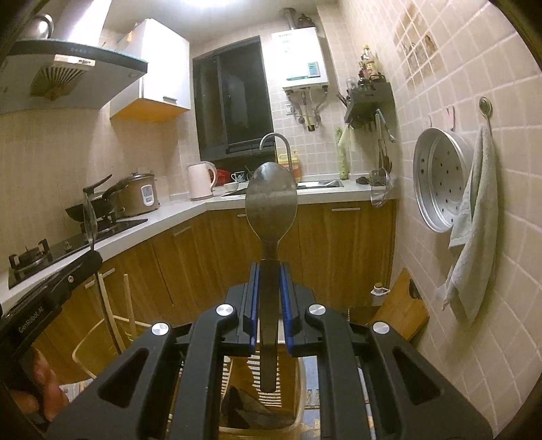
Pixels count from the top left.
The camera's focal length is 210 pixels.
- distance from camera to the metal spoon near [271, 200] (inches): 5.1
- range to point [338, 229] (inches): 40.2
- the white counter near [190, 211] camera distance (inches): 40.4
